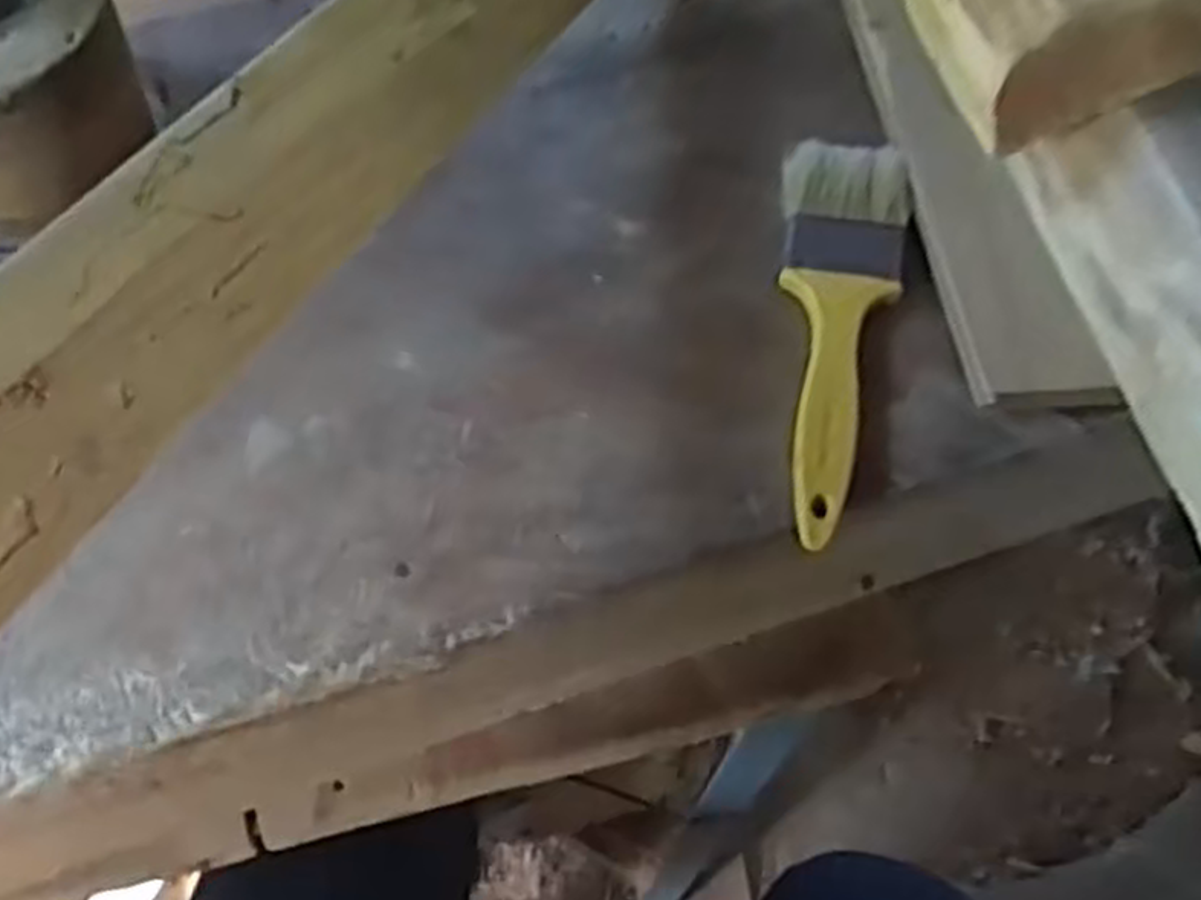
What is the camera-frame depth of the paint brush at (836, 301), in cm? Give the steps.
Edges: (831, 143), (823, 549)
Physical span across the line of sight: about 15.4 cm
Span in pixels = sqrt((831 - 823)^2 + (549 - 143)^2) = 406 px
Focal length: about 1140 px
Depth = focal length * physical span / span in pixels = 1140 * 15.4 / 406 = 43.2 cm
